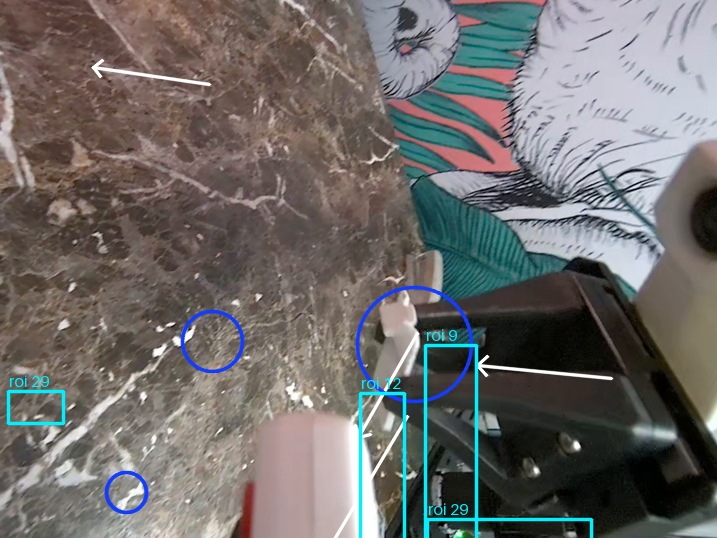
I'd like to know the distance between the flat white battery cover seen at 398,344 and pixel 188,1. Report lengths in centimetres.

34.6 cm

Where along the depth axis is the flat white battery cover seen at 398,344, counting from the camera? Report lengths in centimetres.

16.5 cm

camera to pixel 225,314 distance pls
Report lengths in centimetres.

31.6 cm

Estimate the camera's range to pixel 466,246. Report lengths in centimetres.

81.9 cm

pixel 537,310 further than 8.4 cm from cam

Yep

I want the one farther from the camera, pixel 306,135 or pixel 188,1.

Pixel 306,135

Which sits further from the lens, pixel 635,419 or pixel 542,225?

Pixel 542,225

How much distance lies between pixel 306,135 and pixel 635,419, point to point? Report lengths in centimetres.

41.3 cm

